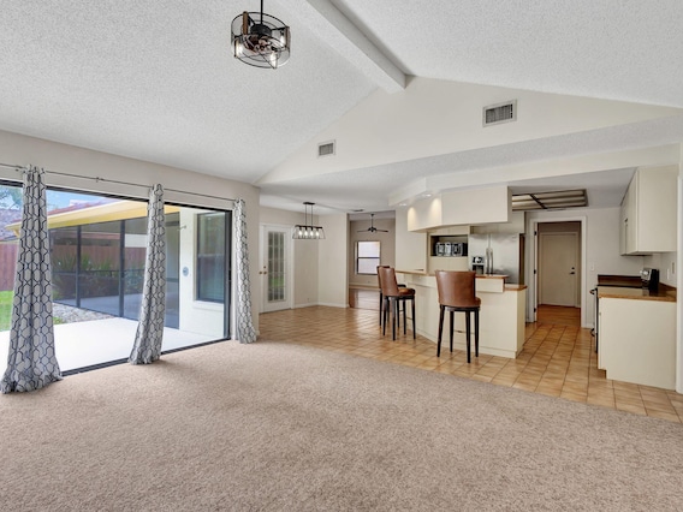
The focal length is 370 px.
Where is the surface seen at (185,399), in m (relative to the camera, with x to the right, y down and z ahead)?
(-1.40, 1.29, 3.32)

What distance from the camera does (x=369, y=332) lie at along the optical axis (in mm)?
6253

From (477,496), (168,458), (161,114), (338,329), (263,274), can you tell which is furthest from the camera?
(263,274)

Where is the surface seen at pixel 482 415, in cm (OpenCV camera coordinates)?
(113, 128, 298)

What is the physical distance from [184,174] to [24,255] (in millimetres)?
2103

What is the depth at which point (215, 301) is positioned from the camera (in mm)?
5881

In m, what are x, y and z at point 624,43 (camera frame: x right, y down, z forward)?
(1.78, -1.33, 2.35)

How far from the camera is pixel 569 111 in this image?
3291mm

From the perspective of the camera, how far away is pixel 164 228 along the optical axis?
183 inches

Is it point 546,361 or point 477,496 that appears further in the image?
point 546,361

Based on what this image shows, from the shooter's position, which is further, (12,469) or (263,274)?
(263,274)

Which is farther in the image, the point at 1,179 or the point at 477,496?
the point at 1,179

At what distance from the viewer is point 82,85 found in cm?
320

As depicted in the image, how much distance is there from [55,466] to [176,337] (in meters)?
3.28

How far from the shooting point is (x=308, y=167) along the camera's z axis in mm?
5095

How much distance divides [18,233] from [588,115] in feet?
17.8

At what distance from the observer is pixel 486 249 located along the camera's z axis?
720 cm

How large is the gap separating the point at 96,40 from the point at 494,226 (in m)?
6.65

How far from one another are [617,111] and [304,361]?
13.0 ft

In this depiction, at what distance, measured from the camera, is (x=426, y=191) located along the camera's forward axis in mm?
5278

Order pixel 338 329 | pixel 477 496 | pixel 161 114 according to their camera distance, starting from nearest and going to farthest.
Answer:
pixel 477 496, pixel 161 114, pixel 338 329

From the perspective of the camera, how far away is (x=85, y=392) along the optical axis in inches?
136

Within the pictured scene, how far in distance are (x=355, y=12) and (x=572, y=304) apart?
9.21 meters
